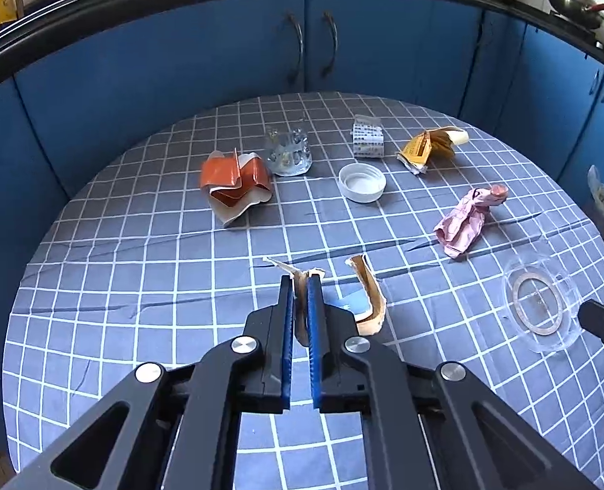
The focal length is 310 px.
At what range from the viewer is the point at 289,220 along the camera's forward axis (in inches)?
9.22

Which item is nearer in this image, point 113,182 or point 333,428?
point 333,428

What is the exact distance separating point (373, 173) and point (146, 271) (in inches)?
7.95

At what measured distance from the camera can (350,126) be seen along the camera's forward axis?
323mm

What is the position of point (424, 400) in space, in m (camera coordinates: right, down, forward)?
(0.030, 0.040, 0.065)

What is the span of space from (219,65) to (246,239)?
0.783ft

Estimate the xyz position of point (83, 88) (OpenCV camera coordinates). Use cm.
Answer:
(-22.6, -15.4, 22.3)

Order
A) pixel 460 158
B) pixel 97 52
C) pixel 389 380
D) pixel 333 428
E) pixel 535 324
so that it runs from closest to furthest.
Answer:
1. pixel 389 380
2. pixel 333 428
3. pixel 535 324
4. pixel 97 52
5. pixel 460 158

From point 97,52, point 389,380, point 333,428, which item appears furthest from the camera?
point 97,52

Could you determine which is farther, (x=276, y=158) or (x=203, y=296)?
(x=276, y=158)

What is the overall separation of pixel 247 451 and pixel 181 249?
0.482 feet

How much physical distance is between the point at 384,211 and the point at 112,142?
0.988 feet

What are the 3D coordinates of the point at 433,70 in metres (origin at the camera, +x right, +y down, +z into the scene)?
(0.339, -0.437, 0.635)

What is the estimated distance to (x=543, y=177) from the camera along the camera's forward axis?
284mm

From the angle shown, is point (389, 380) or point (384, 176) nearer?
point (389, 380)

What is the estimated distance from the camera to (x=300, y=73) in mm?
402

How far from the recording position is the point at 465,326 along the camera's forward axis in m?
0.180

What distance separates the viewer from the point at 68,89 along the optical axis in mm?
212

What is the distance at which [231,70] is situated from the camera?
0.330 metres

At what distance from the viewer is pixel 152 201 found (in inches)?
9.62

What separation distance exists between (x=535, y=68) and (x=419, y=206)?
1207mm

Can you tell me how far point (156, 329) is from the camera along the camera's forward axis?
17.5 centimetres

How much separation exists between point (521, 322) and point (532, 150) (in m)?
1.293
